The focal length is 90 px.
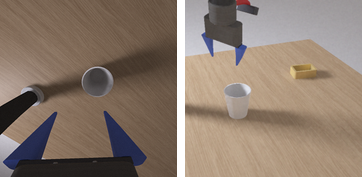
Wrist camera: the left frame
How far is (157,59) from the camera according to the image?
285 mm

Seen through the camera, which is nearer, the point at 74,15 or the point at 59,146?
the point at 74,15

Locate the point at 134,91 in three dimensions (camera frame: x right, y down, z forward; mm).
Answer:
(178, 13, 332)

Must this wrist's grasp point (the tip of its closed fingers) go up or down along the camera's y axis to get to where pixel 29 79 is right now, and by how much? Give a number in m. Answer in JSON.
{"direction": "up", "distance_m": 0.078}

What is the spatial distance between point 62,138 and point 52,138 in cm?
5.1

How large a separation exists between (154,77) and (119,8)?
249mm

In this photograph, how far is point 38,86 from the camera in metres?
0.358

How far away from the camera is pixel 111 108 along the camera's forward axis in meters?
0.367

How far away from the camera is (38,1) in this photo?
25.7cm

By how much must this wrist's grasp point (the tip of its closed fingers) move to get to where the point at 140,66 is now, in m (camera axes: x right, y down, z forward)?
(0.194, -0.118, 0.151)

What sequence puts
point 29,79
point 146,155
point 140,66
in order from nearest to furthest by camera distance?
point 140,66 → point 29,79 → point 146,155

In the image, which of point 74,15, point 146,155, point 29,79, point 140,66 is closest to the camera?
point 74,15

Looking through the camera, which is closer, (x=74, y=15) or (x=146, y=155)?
(x=74, y=15)

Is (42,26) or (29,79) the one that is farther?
(29,79)

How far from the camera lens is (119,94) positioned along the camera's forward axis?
340mm

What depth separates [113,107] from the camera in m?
0.365

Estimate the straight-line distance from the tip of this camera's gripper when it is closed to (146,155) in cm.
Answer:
54.0

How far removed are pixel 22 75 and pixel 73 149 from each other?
457mm

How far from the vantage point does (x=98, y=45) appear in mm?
285

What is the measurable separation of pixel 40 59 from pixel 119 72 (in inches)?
11.52

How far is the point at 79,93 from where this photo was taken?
35.4 cm

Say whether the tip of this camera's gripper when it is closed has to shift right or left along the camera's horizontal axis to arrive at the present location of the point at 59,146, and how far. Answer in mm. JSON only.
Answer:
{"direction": "left", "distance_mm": 148}

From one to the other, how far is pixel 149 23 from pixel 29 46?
39.2 cm

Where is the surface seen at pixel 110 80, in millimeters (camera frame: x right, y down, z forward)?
(64, -22, 241)

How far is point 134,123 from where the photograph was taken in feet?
1.260

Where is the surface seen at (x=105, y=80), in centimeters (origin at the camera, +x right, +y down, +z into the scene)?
(5.8, -2.7, 29.9)

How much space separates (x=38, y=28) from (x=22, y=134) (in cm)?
52.6
